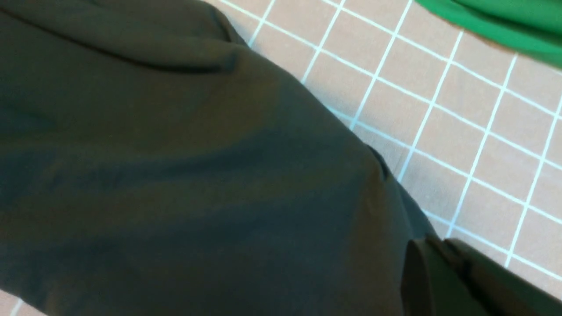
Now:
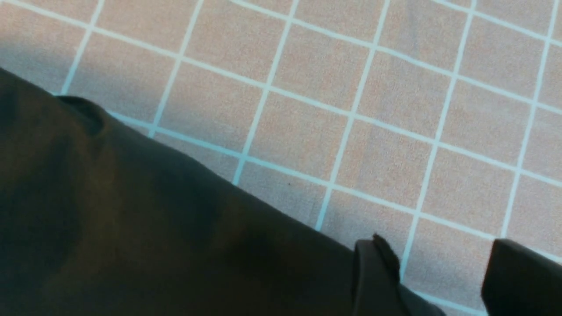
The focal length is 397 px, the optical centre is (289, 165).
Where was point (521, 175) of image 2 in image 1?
[528, 209]
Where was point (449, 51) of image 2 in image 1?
[485, 114]
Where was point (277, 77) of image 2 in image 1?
[362, 115]
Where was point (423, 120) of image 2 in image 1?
[462, 160]
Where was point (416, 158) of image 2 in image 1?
[455, 185]
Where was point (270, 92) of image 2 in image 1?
[356, 124]
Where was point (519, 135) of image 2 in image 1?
[529, 180]
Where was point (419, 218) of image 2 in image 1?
[453, 228]
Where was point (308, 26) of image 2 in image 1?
[388, 82]
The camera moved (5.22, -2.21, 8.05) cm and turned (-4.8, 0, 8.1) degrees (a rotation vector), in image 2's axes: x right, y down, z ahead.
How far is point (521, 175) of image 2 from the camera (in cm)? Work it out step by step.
Match in image 1: (528, 209)
Lens distortion: small
With the camera's turn undone = (528, 209) rotated by (4.8, 0, -8.1) degrees = (529, 142)
Disparity in y = 142 - 175 = -33 px
Pixels from centre = 142 - 165 = -23 px
Depth = (focal length * move down - pixels from centre * move ahead) / disparity = (397 * (-2.21) - (-23) * 8.05) / (-33) = (-877.37 - (-185.15)) / (-33) = -692.22 / (-33) = 21.0 cm
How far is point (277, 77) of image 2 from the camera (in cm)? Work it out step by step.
Match in image 1: (362, 115)
Lens distortion: small
With the camera's turn undone = (362, 115) rotated by (4.8, 0, -8.1) degrees = (353, 71)
Disparity in x = 353 - 277 = 76 px
Pixels from centre = 353 - 289 = 64 px
Depth = (focal length * move right - pixels from centre * move ahead) / disparity = (397 * 5.22 - 64 * 8.05) / 76 = (2072.34 - 515.2) / 76 = 1557.14 / 76 = 20.5 cm
